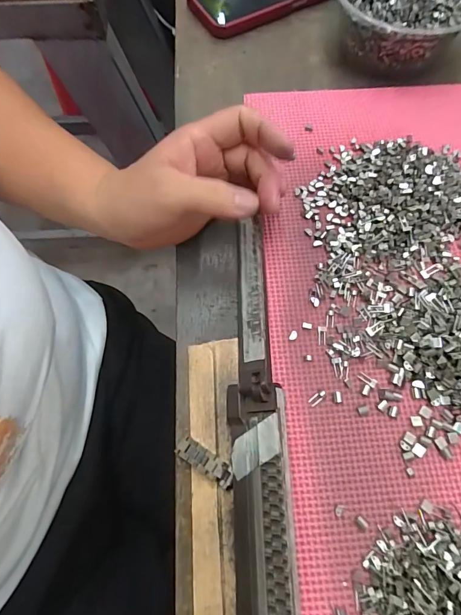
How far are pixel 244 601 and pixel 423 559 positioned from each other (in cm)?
9.9

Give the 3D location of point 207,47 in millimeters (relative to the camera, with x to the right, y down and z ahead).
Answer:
(-22, -265, 363)

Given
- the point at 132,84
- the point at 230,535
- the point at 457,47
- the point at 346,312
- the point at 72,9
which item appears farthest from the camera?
the point at 132,84

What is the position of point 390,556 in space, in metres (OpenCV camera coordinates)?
(0.088, 0.135, 0.200)

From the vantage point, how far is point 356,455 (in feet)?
0.726

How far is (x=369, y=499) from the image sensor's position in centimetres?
21.4

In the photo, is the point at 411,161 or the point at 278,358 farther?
the point at 411,161

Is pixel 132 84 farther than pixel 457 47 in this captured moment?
Yes

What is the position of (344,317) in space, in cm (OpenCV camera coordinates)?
(7.9, 0.7, 24.8)

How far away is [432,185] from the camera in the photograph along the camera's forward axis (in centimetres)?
26.0

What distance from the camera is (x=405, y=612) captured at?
0.187 m

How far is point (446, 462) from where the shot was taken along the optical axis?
0.218m

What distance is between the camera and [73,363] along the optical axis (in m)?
0.300

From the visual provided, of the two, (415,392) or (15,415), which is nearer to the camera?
(15,415)

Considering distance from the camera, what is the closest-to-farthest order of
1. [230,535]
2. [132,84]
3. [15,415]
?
[15,415] → [230,535] → [132,84]

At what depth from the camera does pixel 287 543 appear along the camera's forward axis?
0.196 meters

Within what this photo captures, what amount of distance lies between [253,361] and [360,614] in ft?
0.469

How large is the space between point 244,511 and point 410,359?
13.8 cm

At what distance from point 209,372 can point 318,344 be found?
7.6cm

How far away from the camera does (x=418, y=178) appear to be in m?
0.262

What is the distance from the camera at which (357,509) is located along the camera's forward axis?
212 millimetres

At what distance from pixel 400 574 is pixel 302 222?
224 mm

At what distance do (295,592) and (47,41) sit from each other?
0.688m
